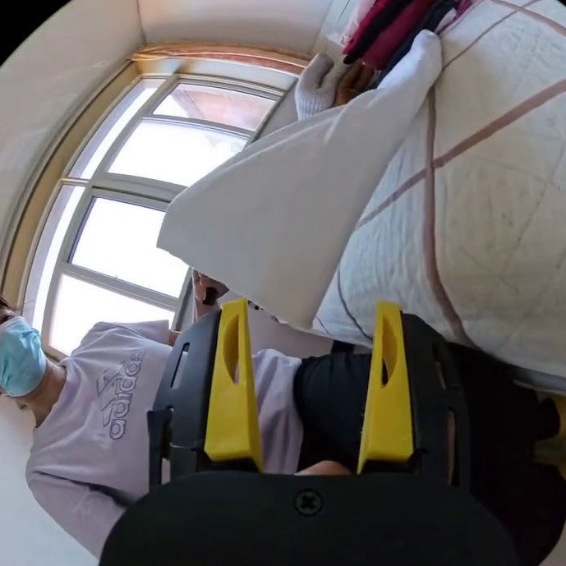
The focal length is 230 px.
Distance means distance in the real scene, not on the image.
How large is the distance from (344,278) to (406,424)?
268 millimetres

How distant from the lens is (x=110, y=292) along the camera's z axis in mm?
1417

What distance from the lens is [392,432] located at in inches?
2.06

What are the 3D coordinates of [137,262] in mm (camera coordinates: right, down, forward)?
(-1026, -185, 1488)

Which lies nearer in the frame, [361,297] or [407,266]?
[407,266]

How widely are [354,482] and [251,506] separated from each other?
25 mm

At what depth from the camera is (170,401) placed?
0.070 m

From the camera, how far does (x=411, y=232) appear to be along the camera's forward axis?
0.177 meters

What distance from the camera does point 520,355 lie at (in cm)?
8.9

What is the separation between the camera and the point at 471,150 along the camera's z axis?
0.109m

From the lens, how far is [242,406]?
0.066 meters

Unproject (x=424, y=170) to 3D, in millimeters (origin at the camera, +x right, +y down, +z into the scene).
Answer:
(118, -105, 170)

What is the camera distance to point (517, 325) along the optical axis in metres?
0.087

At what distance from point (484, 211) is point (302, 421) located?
1.271 ft

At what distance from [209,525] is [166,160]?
2090 millimetres

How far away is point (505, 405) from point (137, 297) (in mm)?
1753

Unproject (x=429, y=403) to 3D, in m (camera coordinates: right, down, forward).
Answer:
(0.048, 0.038, 0.058)

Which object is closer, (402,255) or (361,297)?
(402,255)

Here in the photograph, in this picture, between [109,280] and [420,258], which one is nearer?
[420,258]

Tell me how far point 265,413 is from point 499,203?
1.360 ft

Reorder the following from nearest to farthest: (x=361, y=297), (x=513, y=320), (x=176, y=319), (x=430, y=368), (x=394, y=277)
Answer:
(x=430, y=368)
(x=513, y=320)
(x=394, y=277)
(x=361, y=297)
(x=176, y=319)

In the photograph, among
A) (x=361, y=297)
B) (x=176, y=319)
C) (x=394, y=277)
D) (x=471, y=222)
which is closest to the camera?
(x=471, y=222)

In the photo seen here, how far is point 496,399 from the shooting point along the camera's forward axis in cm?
10.6
